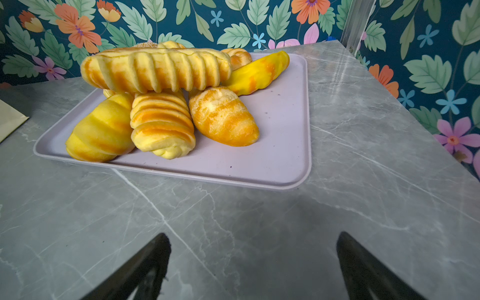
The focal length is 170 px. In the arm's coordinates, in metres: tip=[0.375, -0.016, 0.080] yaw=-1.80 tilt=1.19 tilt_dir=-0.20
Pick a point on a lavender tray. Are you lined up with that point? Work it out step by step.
Lavender tray: pixel (270, 165)
Going straight down, the gripper lands at: (257, 262)
Error right in the picture ≈ 0.021 m
Error up in the picture ≈ 0.090 m
Picture right, in the arm's axes = (cos(yaw), sin(yaw)) = (cos(-1.80), sin(-1.80)) = (-0.227, -0.974)
Picture up, in the arm's axes = (-sin(yaw), cos(yaw)) = (0.974, -0.227)
Move = error right * picture right + error up * picture up = 0.021 * (-0.227, -0.974) + 0.090 * (0.974, -0.227) = (0.083, -0.041) m
Goal = tip + move = (0.375, -0.016) + (0.083, -0.041) = (0.458, -0.057) m
Distance to move = sqrt(0.083^2 + (-0.041)^2) = 0.093 m
Lined up (within 0.02 m)? 0.093 >= 0.02, so no
